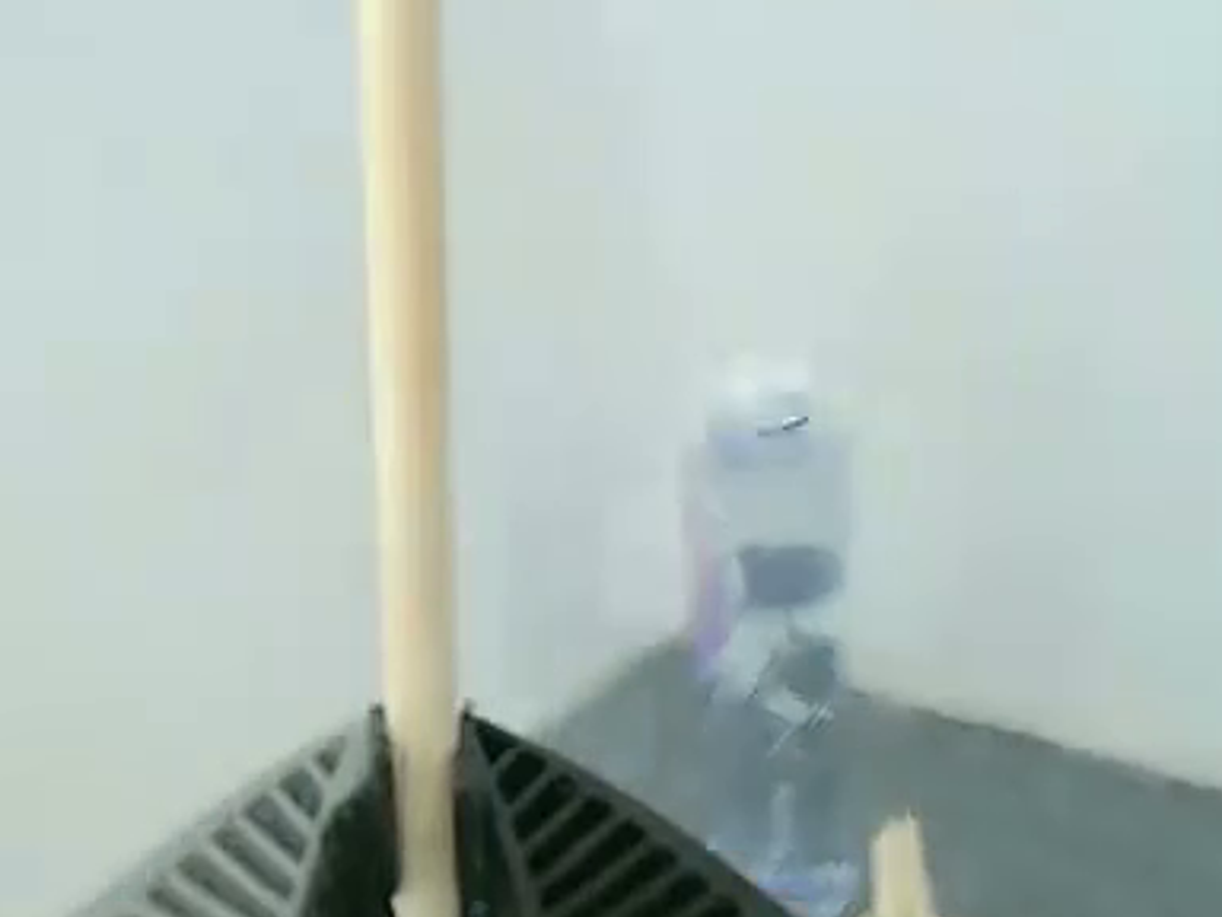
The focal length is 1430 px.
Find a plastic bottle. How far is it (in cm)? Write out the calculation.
Pixel: (768, 463)
Edge pixels: (690, 648), (837, 643)
Size in pixels = √((837 − 690)² + (648 − 643)²) = 147 px
True size ≈ 6.0 cm
Depth = focal length × true size / size in pixels = 1430 × 6.0 / 147 = 58.4 cm
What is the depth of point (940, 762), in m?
0.637
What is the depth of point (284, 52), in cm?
59.3
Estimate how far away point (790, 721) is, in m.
0.585
